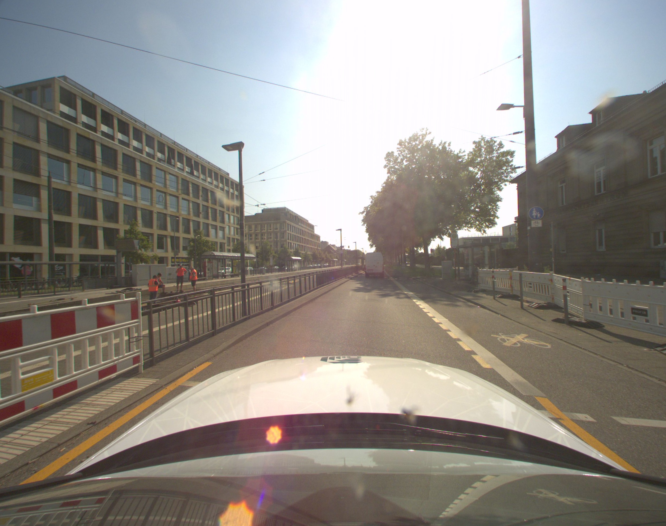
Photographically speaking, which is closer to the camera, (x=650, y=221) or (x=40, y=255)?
(x=650, y=221)

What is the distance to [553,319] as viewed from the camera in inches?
249

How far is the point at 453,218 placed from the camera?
34571 mm

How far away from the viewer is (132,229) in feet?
100.0

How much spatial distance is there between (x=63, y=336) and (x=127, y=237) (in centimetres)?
3472

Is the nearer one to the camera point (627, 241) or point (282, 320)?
point (282, 320)

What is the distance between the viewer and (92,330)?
2927 millimetres

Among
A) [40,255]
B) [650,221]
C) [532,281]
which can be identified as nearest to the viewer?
[532,281]

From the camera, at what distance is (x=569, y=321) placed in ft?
19.9

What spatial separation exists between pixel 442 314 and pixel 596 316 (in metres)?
3.26

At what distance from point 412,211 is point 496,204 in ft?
49.5

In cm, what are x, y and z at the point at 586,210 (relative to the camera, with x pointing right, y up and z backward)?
(1785, 362, -1786)

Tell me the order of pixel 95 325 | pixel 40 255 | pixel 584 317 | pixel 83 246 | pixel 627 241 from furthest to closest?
pixel 83 246, pixel 40 255, pixel 627 241, pixel 584 317, pixel 95 325

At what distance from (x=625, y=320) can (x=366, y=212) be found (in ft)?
98.0

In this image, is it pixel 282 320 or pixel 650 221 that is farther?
pixel 650 221

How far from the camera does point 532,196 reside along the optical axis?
80.1 feet

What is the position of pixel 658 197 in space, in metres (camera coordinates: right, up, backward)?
(17.04, 3.36, -13.22)

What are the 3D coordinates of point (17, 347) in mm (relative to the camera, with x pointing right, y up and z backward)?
(-2967, -785, -2311)

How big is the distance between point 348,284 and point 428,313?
33.8 ft

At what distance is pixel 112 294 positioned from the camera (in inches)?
545

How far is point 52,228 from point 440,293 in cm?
3535

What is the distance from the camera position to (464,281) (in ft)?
54.8

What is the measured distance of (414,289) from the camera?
1465 centimetres
